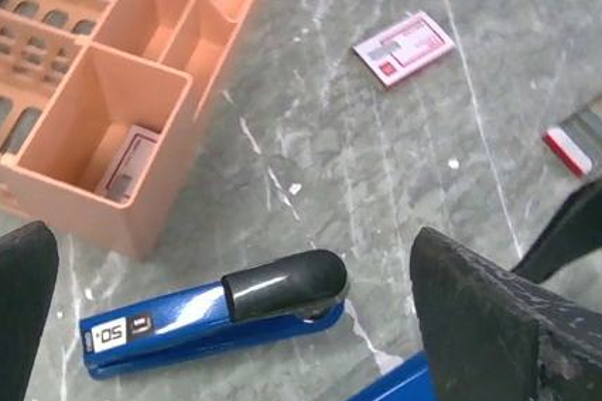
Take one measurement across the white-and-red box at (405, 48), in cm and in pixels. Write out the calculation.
Actual size ≈ 3.8 cm
Edges: (393, 27), (418, 70)
Apparent size = √((418 − 393)² + (70 − 27)²) = 50 px
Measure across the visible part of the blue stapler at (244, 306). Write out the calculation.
Actual size ≈ 14.0 cm
Edges: (84, 342), (348, 283)
Apparent size = √((348 − 84)² + (342 − 283)²) = 271 px
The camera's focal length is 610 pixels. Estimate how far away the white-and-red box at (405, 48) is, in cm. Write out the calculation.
Distance from the camera = focal length × actual size / apparent size = 610 × 3.8 / 50 = 46.4 cm
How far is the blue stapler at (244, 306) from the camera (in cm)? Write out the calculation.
Distance from the camera = focal length × actual size / apparent size = 610 × 14.0 / 271 = 31.5 cm
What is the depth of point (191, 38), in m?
0.407
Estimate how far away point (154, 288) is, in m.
0.367
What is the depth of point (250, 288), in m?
0.310
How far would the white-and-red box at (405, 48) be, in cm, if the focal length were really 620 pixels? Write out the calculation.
Distance from the camera = focal length × actual size / apparent size = 620 × 3.8 / 50 = 47.1 cm
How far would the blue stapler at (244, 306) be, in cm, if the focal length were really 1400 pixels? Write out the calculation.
Distance from the camera = focal length × actual size / apparent size = 1400 × 14.0 / 271 = 72.3 cm
